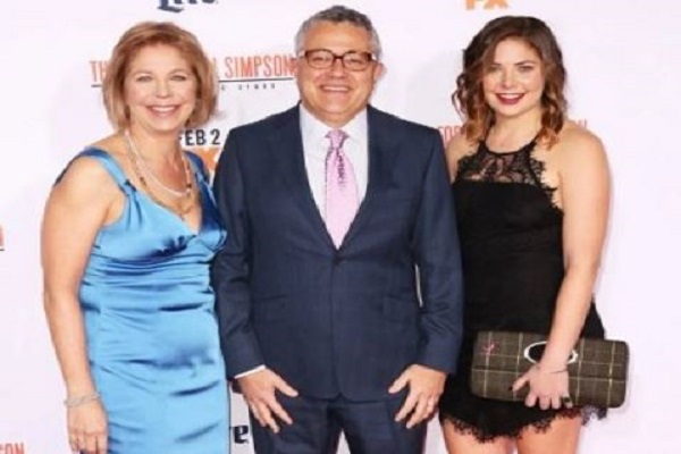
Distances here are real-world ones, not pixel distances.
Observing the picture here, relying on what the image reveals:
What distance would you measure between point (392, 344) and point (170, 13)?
1.25 metres

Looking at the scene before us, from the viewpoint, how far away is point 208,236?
2123 millimetres

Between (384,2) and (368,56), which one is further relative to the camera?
(384,2)

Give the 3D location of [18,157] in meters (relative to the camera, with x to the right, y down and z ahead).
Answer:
(-0.96, -0.21, 2.74)

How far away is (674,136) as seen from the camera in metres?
2.92

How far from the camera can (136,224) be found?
2.00 meters

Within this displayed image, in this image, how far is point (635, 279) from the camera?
2988 millimetres

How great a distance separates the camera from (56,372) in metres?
2.86

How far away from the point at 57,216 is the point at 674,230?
1972 millimetres

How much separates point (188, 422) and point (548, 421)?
33.5 inches

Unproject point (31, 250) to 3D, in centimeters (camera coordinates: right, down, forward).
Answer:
(-94, 7, 279)

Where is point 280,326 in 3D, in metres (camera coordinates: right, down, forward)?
(-0.14, 0.24, 2.17)

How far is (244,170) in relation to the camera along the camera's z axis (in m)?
2.17

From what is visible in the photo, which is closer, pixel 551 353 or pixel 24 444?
pixel 551 353

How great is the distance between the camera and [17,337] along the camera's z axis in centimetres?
283

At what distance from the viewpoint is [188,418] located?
6.99 feet

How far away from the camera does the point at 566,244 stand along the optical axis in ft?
7.04

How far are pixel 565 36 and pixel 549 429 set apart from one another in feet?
4.22

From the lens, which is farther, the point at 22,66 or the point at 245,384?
the point at 22,66

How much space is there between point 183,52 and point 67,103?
766 millimetres

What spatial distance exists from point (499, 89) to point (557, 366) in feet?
2.20
